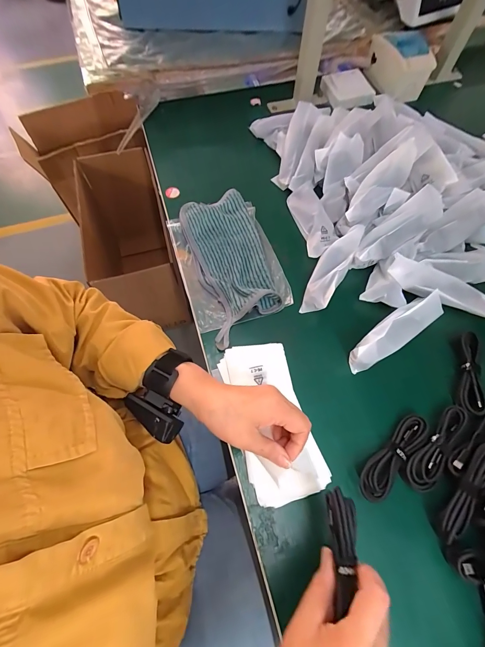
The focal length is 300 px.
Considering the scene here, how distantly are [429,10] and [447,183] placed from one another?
1.433 ft

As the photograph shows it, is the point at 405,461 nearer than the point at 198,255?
Yes

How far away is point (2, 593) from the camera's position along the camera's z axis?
0.144 meters

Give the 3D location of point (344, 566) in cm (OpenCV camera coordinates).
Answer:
(8.4, 20.1, 24.7)

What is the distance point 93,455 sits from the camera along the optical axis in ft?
0.680

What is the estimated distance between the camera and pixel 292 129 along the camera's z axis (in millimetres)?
524

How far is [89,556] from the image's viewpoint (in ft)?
0.603

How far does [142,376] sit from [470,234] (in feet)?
1.680

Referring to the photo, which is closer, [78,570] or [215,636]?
[78,570]

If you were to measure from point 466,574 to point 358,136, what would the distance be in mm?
579

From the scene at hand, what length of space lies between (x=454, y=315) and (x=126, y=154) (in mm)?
1104

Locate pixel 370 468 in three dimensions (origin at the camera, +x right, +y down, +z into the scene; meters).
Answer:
(0.143, 0.163, 0.335)

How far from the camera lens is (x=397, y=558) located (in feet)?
1.088

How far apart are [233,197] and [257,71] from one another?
330 mm

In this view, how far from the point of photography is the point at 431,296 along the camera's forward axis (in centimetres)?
40.0

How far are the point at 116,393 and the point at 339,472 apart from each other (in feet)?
0.926

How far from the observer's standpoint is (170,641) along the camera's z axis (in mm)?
303

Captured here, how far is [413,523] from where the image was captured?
34.0cm

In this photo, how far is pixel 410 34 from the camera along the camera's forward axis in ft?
1.881

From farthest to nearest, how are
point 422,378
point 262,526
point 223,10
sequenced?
point 223,10 > point 422,378 > point 262,526

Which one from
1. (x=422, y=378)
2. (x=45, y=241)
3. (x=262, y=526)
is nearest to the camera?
(x=262, y=526)

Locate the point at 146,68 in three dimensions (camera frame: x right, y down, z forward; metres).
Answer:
(-0.179, -0.475, 0.558)

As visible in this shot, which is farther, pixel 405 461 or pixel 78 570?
pixel 405 461
